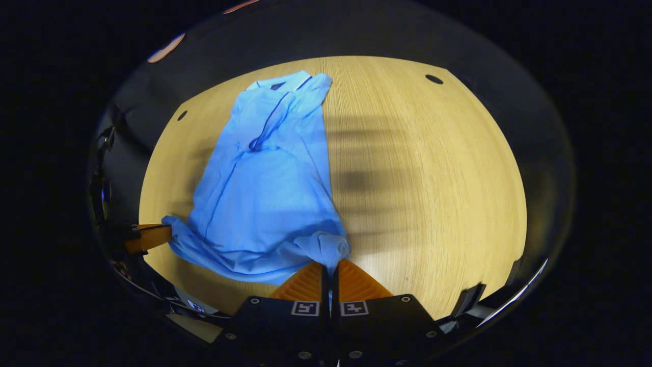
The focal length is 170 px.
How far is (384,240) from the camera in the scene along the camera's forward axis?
18.0cm

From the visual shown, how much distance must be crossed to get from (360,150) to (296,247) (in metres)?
0.168

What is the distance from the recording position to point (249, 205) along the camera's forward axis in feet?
0.680

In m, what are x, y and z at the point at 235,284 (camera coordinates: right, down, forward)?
(-0.138, 0.165, 0.176)

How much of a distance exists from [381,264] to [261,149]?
0.249 m

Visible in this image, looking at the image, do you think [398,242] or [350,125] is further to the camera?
[350,125]

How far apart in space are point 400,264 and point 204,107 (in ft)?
2.116

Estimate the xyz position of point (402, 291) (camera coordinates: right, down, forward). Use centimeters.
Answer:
(9.7, 15.0, 15.2)

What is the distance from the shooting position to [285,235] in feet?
0.616

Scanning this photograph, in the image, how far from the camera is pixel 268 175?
221 mm

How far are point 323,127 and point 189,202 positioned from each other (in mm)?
297

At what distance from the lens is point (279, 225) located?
19.3 centimetres

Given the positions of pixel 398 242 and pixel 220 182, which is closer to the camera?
pixel 398 242

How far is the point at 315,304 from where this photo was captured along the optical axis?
2.62 inches

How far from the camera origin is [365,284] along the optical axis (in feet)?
0.303

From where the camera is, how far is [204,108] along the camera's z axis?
34.3 cm

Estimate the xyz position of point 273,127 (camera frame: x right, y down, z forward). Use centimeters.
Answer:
(-8.6, -10.9, 23.6)

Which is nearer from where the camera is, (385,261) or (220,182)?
(385,261)

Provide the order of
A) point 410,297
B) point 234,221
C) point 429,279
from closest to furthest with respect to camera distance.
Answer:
point 410,297, point 429,279, point 234,221

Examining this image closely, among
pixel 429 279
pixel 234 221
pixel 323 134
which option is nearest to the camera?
pixel 429 279

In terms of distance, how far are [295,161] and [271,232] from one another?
0.113m

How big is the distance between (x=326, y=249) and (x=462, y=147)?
0.288 m

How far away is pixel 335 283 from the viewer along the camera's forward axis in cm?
9.8
